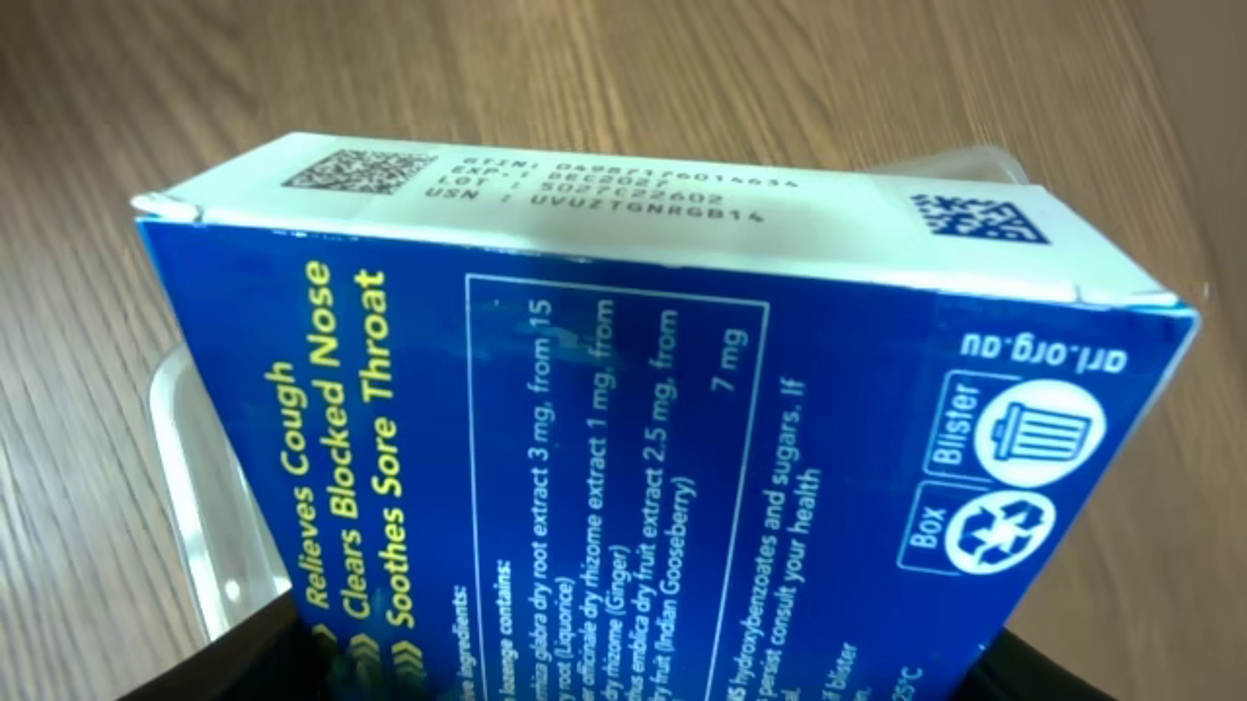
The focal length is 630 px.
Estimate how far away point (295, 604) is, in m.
0.070
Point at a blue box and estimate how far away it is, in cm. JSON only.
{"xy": [682, 419], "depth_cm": 5.1}
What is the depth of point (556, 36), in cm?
31.5
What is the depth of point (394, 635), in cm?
6.7
